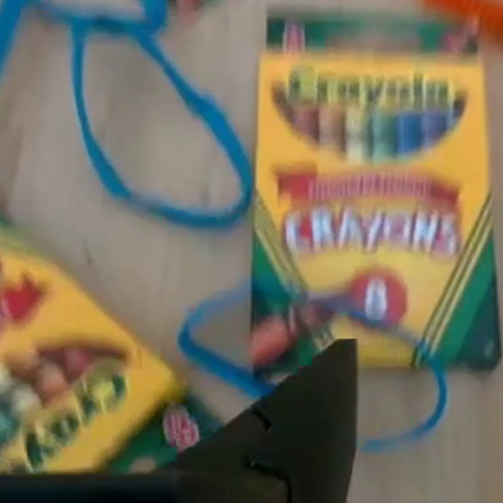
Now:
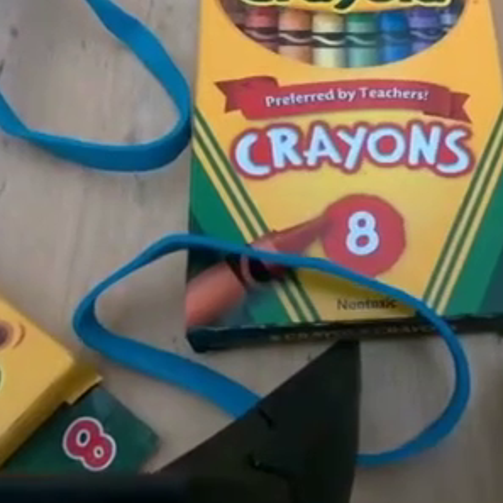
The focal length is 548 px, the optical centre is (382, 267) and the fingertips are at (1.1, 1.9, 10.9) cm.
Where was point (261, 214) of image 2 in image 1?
[303, 279]
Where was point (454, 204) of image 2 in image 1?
[444, 278]
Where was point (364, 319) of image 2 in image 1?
[374, 361]
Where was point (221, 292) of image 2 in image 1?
[275, 338]
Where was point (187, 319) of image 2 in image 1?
[252, 355]
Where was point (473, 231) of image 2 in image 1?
[456, 299]
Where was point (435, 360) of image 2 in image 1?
[423, 386]
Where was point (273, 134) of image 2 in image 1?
[313, 215]
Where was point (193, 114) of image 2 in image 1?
[253, 193]
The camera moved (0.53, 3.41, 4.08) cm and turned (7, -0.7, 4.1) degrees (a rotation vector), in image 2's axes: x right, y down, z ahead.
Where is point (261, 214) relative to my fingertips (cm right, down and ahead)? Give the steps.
Same point in image 1: (303, 279)
Lens distortion: small
With the camera's turn undone = (303, 279) rotated by (-7, 0.7, -4.1) degrees = (312, 352)
Disparity in y = 352 − 214 = 138 px
Pixels from centre = 352 − 267 = 85 px
Depth = (focal length × move down − pixels from centre × move ahead) ÷ disparity = (548 × 3.41 − 85 × 4.08) ÷ 138 = (1868.68 − 346.8) ÷ 138 = 1521.88 ÷ 138 = 11.0 cm
Right of the camera = (x − centre x) × depth ÷ focal length = (261 − 382) × 11.0 ÷ 548 = -2.4 cm
Down from the camera = (y − centre y) × depth ÷ focal length = (214 − 267) × 11.0 ÷ 548 = -1.1 cm
Offset = (right, down, depth) − fingertips = (-2.4, -1.1, 11.0) − (1.1, 1.9, 10.9) = (-3.5, -3.0, 0.1) cm
Is that point where the fingertips would close? no
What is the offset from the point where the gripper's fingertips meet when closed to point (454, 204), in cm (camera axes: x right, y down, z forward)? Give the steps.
Same point in image 1: (444, 278)
Lens distortion: small
With the camera's turn undone = (444, 278) rotated by (-7, 0.7, -4.1) degrees = (454, 341)
Disparity in y = 341 − 204 = 137 px
Pixels from centre = 341 − 267 = 74 px
Depth = (focal length × move down − pixels from centre × move ahead) ÷ disparity = (548 × 3.41 − 74 × 4.08) ÷ 137 = (1868.68 − 301.92) ÷ 137 = 1566.76 ÷ 137 = 11.4 cm
Right of the camera = (x − centre x) × depth ÷ focal length = (454 − 382) × 11.4 ÷ 548 = 1.5 cm
Down from the camera = (y − centre y) × depth ÷ focal length = (204 − 267) × 11.4 ÷ 548 = -1.3 cm
Offset = (right, down, depth) − fingertips = (1.5, -1.3, 11.4) − (1.1, 1.9, 10.9) = (0.4, -3.2, 0.5) cm
Is that point where the fingertips would close? no
